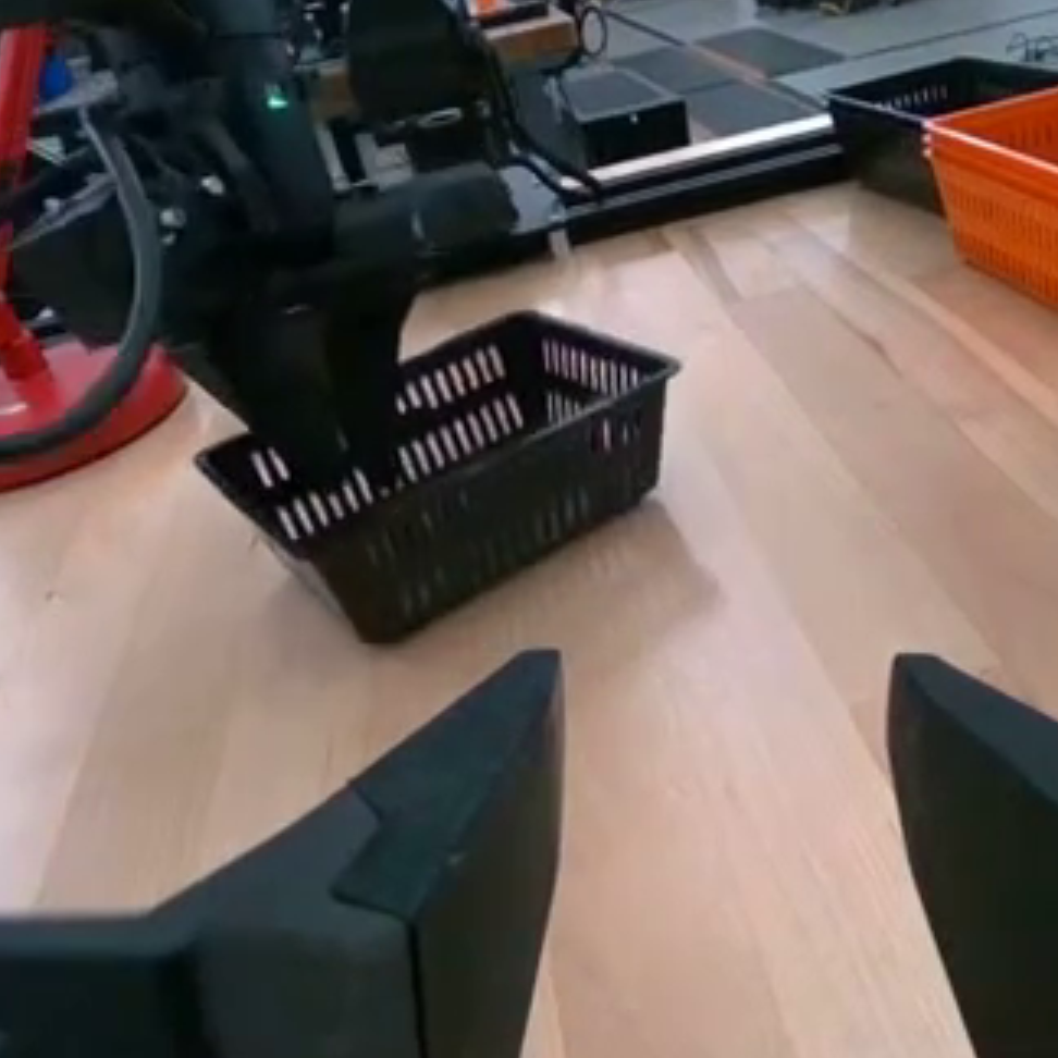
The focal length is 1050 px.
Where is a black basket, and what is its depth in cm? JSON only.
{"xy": [533, 396], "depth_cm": 46.0}
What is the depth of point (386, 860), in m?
0.063
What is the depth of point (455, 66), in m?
0.635
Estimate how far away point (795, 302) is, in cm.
55.7
